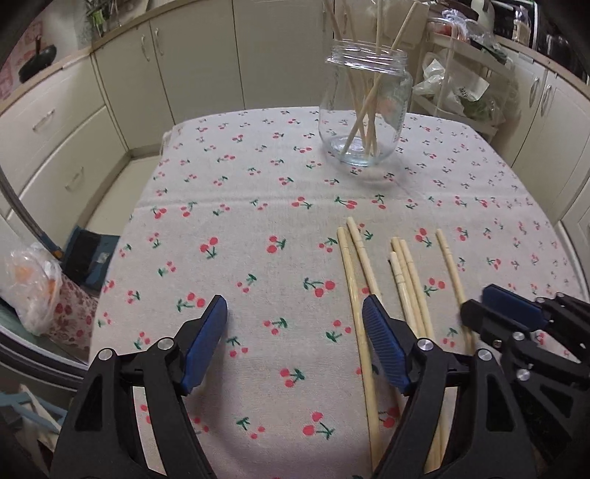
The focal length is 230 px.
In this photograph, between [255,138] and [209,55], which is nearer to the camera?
[255,138]

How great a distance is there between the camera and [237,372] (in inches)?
4.12

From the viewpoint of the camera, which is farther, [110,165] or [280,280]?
[110,165]

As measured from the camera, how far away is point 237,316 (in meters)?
0.125

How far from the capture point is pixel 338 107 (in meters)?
0.164

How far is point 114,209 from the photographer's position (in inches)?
32.21

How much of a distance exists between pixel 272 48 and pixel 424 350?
98.4cm

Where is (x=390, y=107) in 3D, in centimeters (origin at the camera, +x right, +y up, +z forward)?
(8.3, 11.4, 15.8)

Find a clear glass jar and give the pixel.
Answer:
[364, 110]

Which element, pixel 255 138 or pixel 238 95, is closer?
pixel 255 138

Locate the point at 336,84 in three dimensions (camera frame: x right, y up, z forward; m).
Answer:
(0.035, 0.126, 0.151)

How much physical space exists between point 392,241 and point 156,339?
0.173 metres

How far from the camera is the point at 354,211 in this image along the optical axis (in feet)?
0.573

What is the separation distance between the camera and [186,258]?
149 mm

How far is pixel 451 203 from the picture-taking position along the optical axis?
180 mm

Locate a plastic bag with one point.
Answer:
(33,290)

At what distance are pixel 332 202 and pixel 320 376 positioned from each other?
0.130m

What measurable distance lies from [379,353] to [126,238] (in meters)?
0.203

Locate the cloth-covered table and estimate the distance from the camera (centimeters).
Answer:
(221, 220), 16.9 centimeters

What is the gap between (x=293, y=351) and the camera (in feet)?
0.371
